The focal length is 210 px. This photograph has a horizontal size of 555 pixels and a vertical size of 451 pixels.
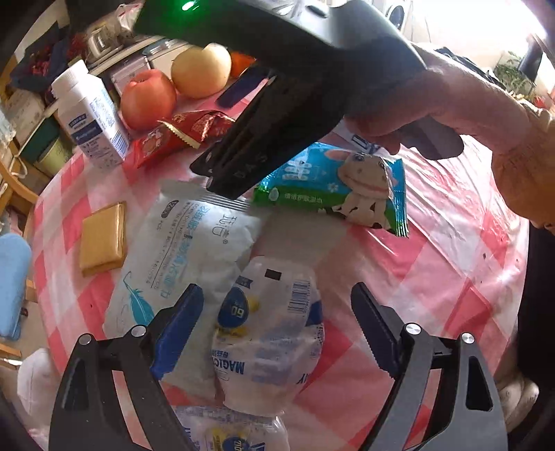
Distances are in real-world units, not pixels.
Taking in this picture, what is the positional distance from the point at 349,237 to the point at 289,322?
7.9cm

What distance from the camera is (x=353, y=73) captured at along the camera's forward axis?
0.05 m

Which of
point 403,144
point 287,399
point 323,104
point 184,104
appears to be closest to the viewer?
point 323,104

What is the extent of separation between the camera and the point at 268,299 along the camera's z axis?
0.340ft

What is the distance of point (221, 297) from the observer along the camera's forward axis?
114 millimetres

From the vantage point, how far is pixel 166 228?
0.13m

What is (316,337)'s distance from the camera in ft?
0.33

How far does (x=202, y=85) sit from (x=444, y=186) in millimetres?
300

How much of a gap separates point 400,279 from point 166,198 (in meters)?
0.19

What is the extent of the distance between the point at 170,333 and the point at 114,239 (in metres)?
0.12

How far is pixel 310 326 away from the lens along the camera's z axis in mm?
102

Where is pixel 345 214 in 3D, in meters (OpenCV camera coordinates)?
(0.047, -0.010, 0.145)

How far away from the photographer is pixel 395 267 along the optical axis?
0.459 ft

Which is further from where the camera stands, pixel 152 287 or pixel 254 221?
pixel 254 221

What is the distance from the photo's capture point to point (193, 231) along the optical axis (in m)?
0.13

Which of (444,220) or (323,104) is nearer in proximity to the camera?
(323,104)

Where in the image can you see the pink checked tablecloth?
[434, 264]

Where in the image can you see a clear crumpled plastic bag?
[274,333]

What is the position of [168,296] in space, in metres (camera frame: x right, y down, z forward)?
(-0.067, 0.040, 0.112)
